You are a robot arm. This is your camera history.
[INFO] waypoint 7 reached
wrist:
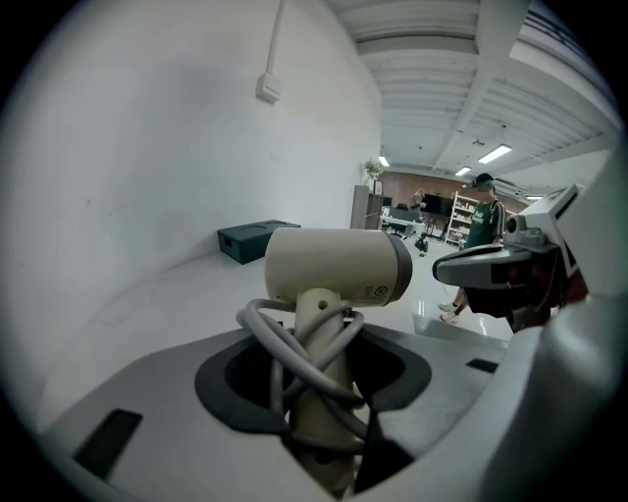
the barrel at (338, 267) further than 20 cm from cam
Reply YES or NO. NO
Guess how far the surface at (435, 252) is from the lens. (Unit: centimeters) about 315.2 cm
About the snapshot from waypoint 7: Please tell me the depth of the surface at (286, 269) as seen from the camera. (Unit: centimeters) about 11.7 cm
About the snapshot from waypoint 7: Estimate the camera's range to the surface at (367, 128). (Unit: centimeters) about 122.3 cm
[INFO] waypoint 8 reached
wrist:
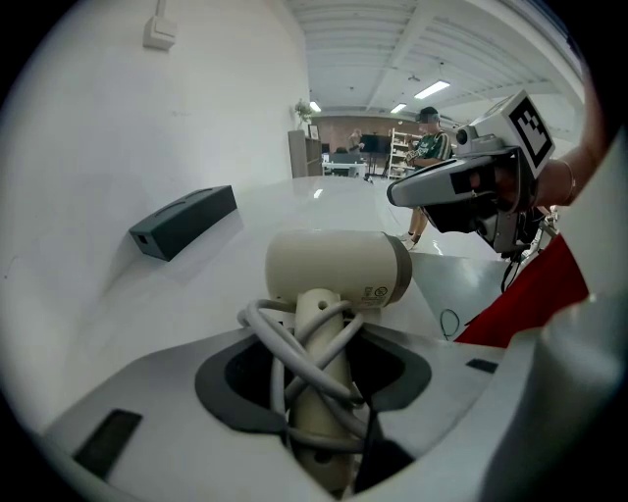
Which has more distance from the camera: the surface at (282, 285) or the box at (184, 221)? the box at (184, 221)
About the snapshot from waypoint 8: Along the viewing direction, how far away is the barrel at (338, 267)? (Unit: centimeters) about 11.6 cm
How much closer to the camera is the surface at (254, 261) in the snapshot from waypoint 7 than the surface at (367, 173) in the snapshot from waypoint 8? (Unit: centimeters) 372.7 cm
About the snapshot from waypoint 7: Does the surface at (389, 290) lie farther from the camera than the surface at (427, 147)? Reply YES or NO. NO
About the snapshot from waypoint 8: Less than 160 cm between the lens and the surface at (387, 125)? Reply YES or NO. NO
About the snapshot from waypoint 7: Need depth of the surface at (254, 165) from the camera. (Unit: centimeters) about 45.7 cm
